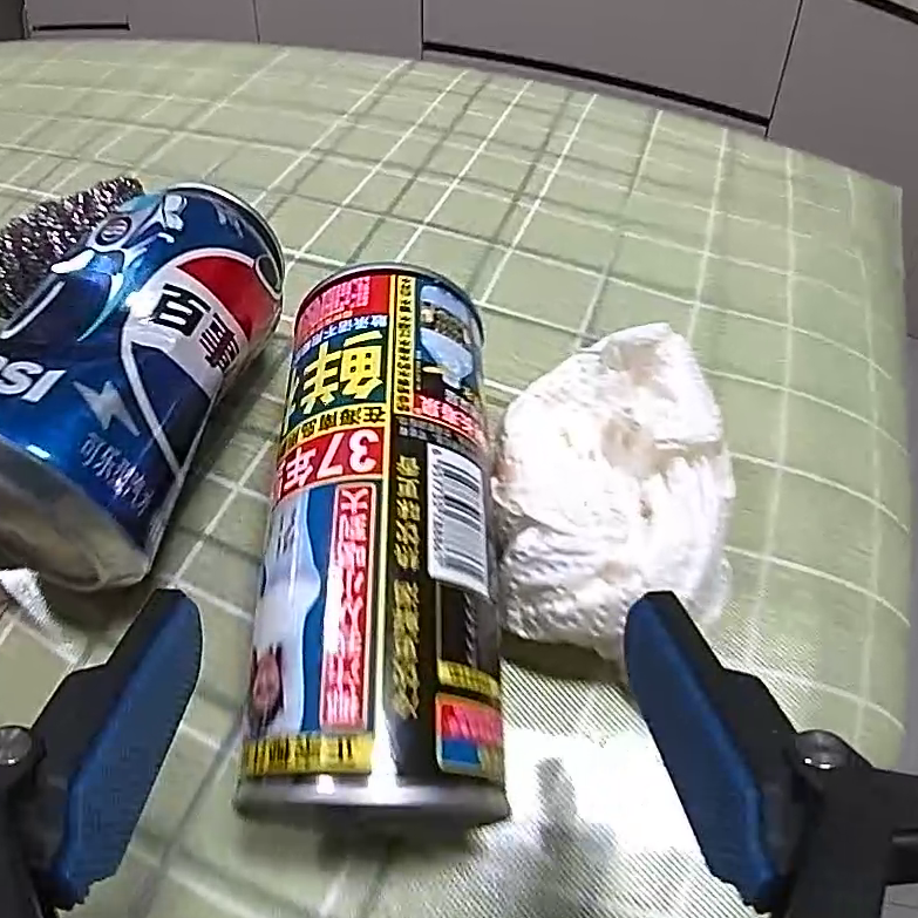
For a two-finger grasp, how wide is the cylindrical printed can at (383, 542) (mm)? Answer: Looks like 46 millimeters.
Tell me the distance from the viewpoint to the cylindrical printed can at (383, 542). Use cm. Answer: The cylindrical printed can at (383, 542) sits about 13.2 centimeters away.
